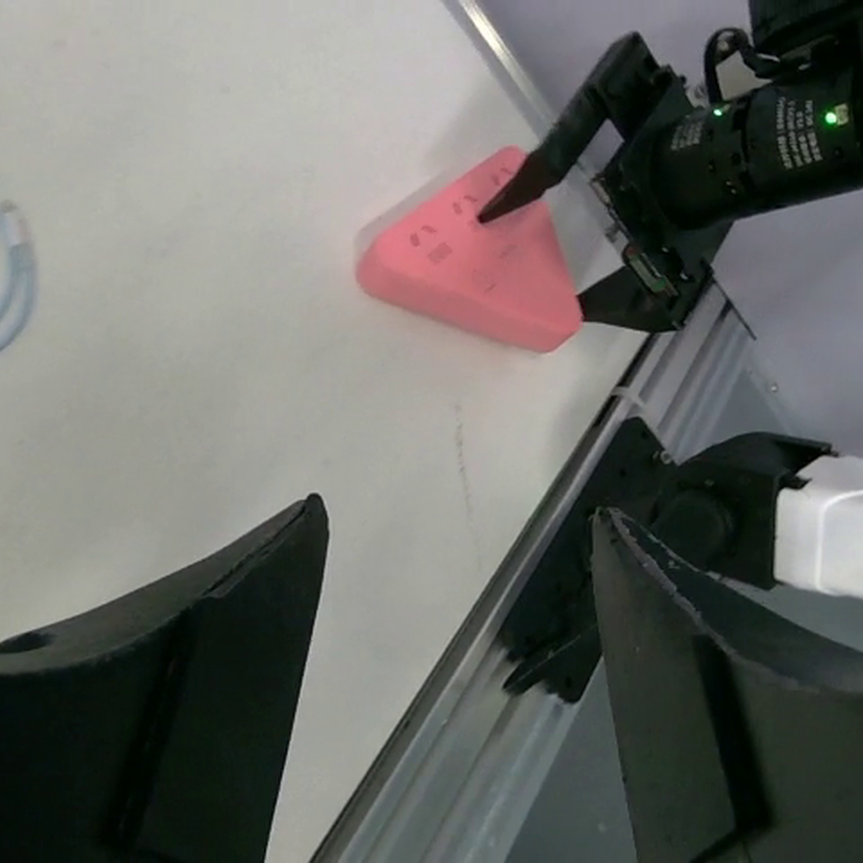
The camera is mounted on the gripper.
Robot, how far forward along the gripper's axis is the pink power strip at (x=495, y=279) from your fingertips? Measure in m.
0.252 m
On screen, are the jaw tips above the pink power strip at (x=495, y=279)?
no
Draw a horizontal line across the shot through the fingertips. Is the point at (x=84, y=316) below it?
no
